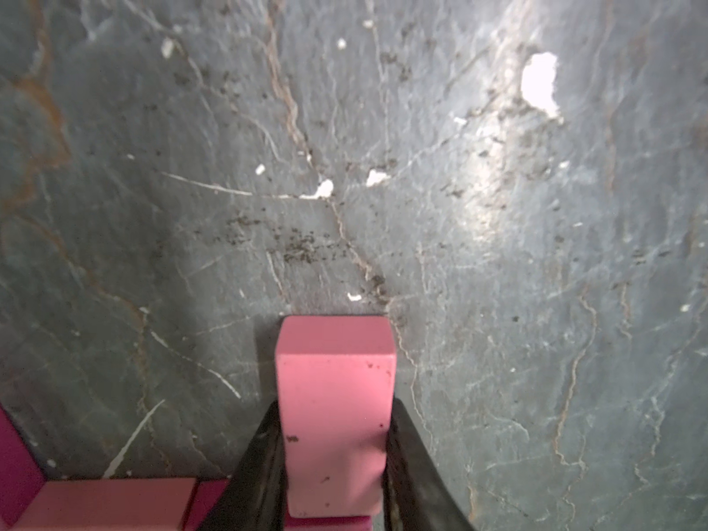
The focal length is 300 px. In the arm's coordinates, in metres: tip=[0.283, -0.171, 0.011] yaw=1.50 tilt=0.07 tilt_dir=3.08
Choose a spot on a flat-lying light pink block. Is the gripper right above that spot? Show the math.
Flat-lying light pink block: pixel (109, 502)
Spot straight below the gripper: (337, 421)
Offset right in the image: about -0.076 m
Offset up in the image: about -0.025 m
Image right, in the arm's axes = (cos(yaw), sin(yaw)) = (cos(1.50), sin(1.50)) = (0.071, 0.997)
Image up, in the arm's axes = (-sin(yaw), cos(yaw)) = (-0.997, 0.071)
Move = offset right * image right + offset up * image up = -0.076 * (0.071, 0.997) + (-0.025) * (-0.997, 0.071) = (0.020, -0.078) m
Goal = tip + move = (0.283, -0.171) + (0.020, -0.078) = (0.303, -0.249) m
Length of the move = sqrt(0.020^2 + (-0.078)^2) = 0.081 m
Lined up (within 0.02 m)? 0.081 >= 0.02, so no
